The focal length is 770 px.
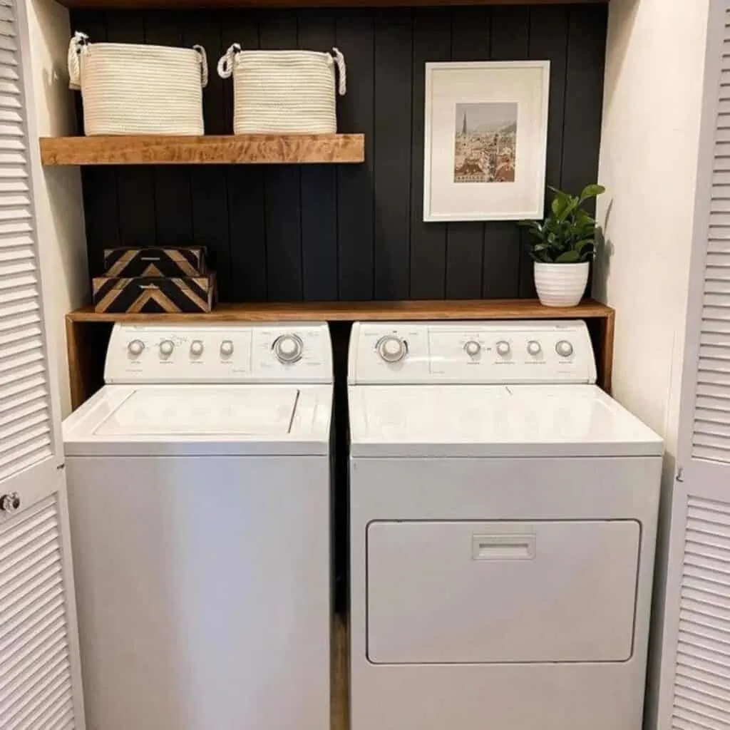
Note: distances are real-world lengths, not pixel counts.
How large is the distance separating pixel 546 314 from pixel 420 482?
29.3 inches

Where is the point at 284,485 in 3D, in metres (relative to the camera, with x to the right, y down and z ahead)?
(-0.18, 0.27, 1.75)

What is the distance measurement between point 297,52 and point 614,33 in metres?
0.93

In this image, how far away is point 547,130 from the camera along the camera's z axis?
237 cm

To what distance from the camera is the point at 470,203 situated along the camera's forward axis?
2.41 m

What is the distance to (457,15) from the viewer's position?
2299 millimetres

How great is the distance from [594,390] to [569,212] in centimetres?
52

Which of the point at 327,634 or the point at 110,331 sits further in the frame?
the point at 110,331

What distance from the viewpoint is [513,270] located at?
2477mm

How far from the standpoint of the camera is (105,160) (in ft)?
6.76

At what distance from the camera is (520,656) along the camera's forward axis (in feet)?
6.04

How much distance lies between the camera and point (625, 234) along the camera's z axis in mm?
2139

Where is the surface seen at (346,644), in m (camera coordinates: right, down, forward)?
(-0.06, 0.84, 2.31)

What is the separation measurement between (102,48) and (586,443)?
5.20ft

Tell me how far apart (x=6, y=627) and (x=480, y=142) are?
181cm

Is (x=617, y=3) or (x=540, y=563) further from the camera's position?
(x=617, y=3)

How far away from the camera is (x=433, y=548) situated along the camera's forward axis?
1784 millimetres

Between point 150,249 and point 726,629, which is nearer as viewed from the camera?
point 726,629

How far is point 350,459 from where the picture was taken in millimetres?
1751

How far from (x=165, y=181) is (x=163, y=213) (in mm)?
99

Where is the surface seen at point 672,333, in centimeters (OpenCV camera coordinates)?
(72, -7, 180)
